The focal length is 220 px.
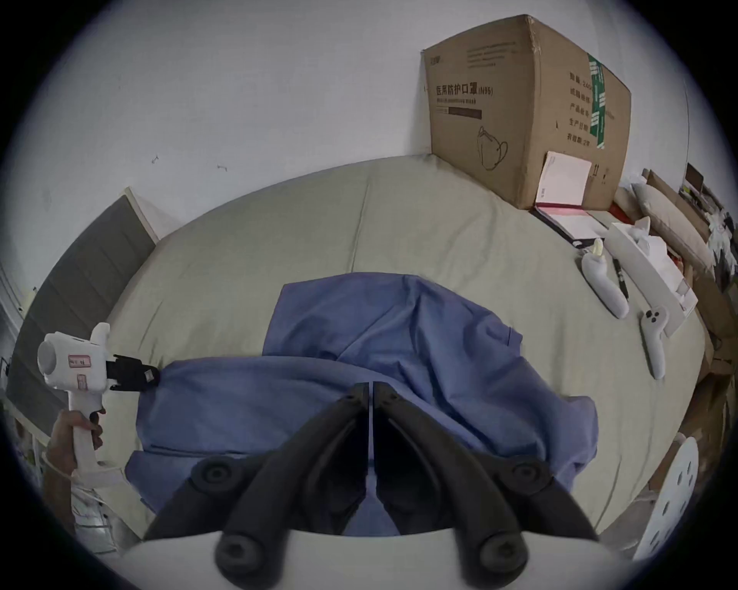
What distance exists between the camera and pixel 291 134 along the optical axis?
2.272 feet

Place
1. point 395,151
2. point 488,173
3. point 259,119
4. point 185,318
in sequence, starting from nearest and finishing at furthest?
point 185,318 → point 488,173 → point 259,119 → point 395,151

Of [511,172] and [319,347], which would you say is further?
[511,172]

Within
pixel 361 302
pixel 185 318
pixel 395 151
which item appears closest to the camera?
pixel 361 302

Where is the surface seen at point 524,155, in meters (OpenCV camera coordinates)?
(0.348, -0.313, 0.339)

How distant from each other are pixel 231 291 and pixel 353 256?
23.3 cm

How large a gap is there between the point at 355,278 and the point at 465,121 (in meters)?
0.640

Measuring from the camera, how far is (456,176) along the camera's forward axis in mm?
580

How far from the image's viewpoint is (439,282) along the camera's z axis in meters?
0.291

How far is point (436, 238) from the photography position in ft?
1.186

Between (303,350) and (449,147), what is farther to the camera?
(449,147)

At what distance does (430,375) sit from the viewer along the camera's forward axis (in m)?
0.205

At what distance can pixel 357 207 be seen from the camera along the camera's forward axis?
0.487 metres

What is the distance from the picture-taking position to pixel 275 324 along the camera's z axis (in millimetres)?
281

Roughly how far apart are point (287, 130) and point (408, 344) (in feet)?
3.022

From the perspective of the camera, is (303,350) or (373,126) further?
(373,126)

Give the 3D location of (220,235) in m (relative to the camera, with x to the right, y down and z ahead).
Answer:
(-0.448, -0.181, 0.548)

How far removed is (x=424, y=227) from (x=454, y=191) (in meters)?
0.212

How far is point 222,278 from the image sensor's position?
388 mm

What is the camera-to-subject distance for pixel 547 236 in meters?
0.338

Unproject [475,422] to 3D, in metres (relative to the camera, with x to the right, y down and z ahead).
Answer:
(0.095, 0.114, 0.160)

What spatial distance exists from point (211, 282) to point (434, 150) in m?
0.954

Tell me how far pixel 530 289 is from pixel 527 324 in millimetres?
67
